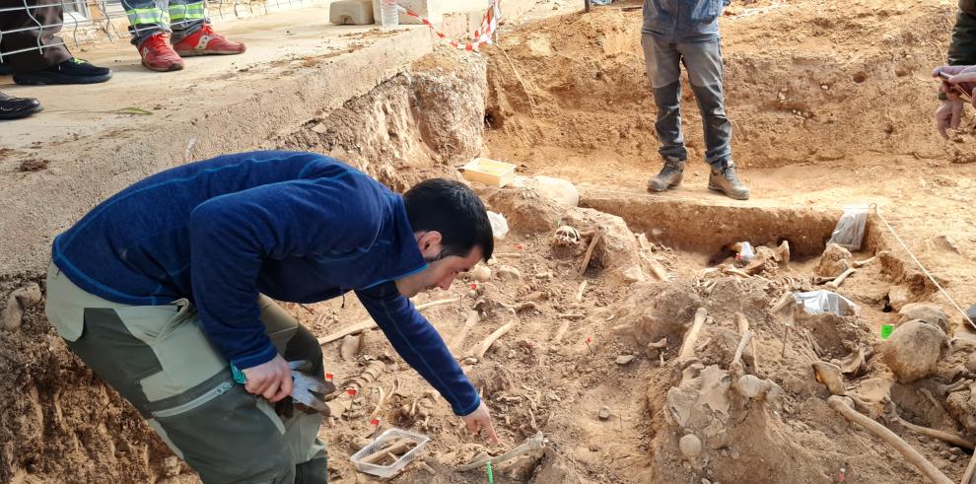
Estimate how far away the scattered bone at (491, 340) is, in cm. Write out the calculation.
Edge pixels: (473, 358), (513, 320)
Actual size: about 30.7 cm
Size in pixels = sqrt((513 - 473)^2 + (358 - 320)^2) = 55 px
Focal length: about 680 px
Depth = focal length * actual size / size in pixels = 680 * 30.7 / 55 = 379.6 cm
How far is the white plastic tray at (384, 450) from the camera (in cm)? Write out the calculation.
Edge pixels: (362, 473), (417, 432)
Actual size: about 28.9 cm
Size in pixels = sqrt((417 - 362)^2 + (473 - 432)^2) = 69 px
Depth = focal length * actual size / size in pixels = 680 * 28.9 / 69 = 284.8 cm
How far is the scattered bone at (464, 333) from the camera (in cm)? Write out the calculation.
Edge pixels: (477, 311), (451, 352)
Actual size: about 28.2 cm
Size in pixels = sqrt((477 - 451)^2 + (352 - 311)^2) = 49 px
Depth = focal length * actual size / size in pixels = 680 * 28.2 / 49 = 391.3 cm
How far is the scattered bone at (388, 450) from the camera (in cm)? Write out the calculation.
Edge pixels: (368, 463), (412, 440)
Actual size: about 21.4 cm
Size in pixels = sqrt((412 - 368)^2 + (463 - 440)^2) = 50 px
Depth = focal length * actual size / size in pixels = 680 * 21.4 / 50 = 291.0 cm
